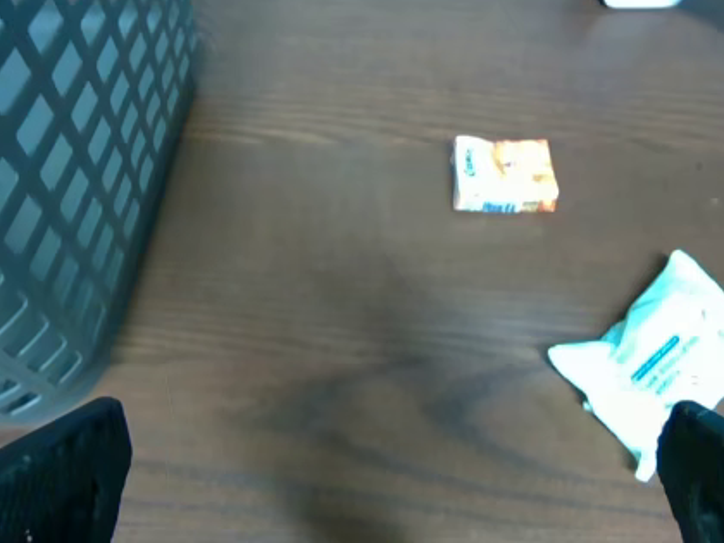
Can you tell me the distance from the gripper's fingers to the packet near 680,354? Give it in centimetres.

29.2 cm away.

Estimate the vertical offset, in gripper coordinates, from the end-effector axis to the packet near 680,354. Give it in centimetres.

Shift 13.6 cm down.

